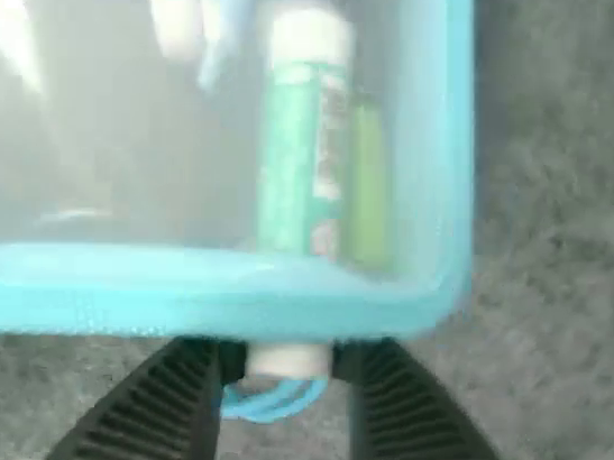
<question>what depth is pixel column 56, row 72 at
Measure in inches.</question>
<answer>6.7 in</answer>
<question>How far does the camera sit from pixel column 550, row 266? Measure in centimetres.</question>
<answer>20.8 cm</answer>
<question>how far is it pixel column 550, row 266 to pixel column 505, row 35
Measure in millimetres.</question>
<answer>93 mm</answer>
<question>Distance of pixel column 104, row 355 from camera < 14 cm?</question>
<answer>nope</answer>
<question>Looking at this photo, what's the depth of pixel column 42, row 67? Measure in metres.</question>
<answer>0.170 m</answer>
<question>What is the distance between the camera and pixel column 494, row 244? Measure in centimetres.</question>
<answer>20.5 cm</answer>
